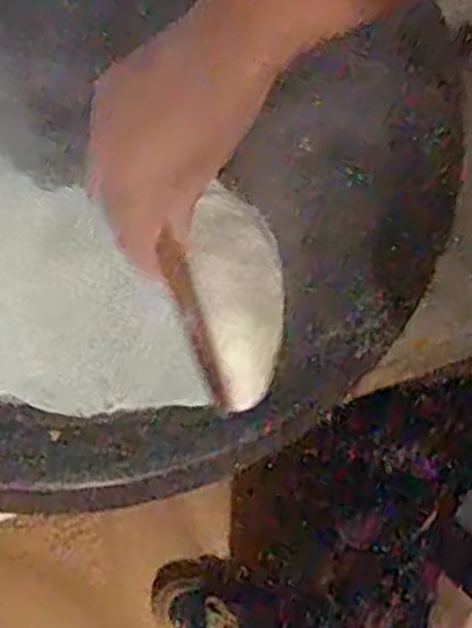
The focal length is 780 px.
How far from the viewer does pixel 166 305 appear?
1.551ft

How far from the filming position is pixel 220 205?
1.522 feet

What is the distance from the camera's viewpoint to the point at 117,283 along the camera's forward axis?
1.551 feet

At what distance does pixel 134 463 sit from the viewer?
472 mm

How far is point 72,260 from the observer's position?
47.2 cm

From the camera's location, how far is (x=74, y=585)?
119.3 cm

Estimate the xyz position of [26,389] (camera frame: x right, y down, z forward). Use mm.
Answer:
(-122, 43, 454)

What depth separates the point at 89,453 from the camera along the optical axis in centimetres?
46.5

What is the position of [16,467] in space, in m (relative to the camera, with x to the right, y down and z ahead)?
(-0.128, 0.088, 0.458)

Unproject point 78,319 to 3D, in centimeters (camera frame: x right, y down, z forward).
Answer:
(-9.5, 0.3, 46.8)

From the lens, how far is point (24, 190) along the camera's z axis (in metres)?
0.473

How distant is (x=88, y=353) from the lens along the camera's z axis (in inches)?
18.29
